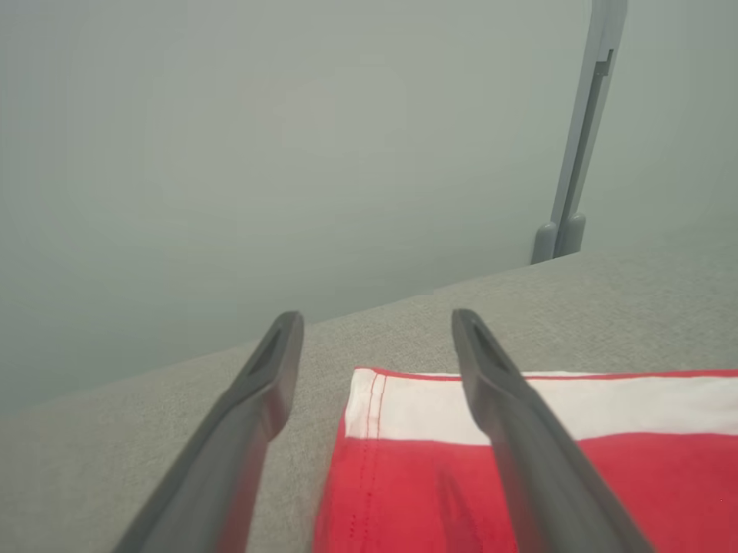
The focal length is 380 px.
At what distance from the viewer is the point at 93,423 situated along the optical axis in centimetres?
20.8

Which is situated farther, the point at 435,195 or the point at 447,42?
the point at 435,195

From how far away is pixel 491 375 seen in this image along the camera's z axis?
0.08 meters

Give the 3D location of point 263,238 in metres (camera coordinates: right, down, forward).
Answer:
(-0.136, -0.049, 0.498)

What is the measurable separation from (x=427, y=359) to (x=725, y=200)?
1.02 meters

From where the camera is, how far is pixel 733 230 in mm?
357

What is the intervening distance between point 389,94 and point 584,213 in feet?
1.47

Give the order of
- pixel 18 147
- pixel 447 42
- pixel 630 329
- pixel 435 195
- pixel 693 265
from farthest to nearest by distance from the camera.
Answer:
1. pixel 435 195
2. pixel 447 42
3. pixel 18 147
4. pixel 693 265
5. pixel 630 329

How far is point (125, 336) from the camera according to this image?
501 mm

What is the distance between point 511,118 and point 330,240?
0.31 meters

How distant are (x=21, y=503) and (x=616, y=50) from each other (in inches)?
30.58

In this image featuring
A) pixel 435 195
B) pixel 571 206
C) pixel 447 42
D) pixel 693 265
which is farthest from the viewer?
pixel 571 206

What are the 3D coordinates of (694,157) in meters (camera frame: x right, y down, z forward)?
(0.646, -0.237, 0.708)

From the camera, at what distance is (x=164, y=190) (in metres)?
0.43

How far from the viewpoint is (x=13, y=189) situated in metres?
0.38

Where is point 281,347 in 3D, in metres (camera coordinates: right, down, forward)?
(-0.021, 0.017, 0.090)

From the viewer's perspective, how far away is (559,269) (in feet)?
1.02

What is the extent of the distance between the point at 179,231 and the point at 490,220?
1.483 ft

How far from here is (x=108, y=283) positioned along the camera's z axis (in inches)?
18.11

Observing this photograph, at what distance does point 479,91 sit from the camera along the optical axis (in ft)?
1.63

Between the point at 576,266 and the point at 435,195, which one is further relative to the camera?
the point at 435,195

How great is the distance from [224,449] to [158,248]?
1.503 feet

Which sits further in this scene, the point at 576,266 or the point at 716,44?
the point at 716,44
